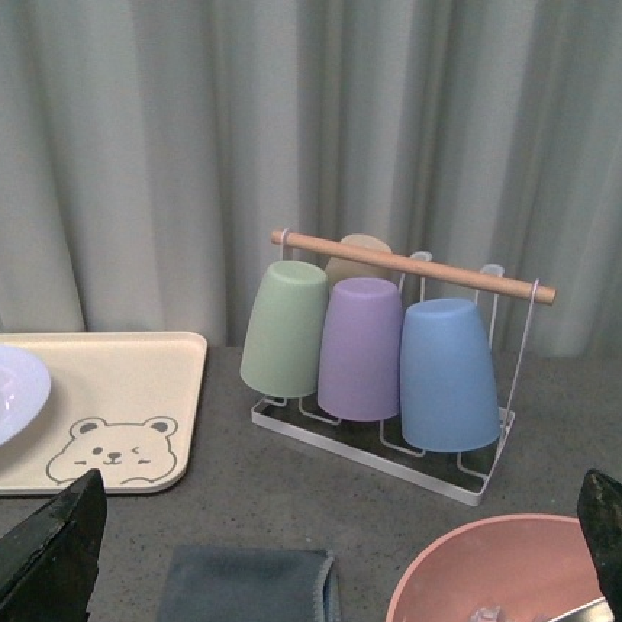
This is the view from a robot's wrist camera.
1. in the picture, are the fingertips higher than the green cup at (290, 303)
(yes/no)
No
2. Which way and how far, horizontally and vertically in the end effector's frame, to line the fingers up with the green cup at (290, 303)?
3 millimetres to the left, 136 millimetres down
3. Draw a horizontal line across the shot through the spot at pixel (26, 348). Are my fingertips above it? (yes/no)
No
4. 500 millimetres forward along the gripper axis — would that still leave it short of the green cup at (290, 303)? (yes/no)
No
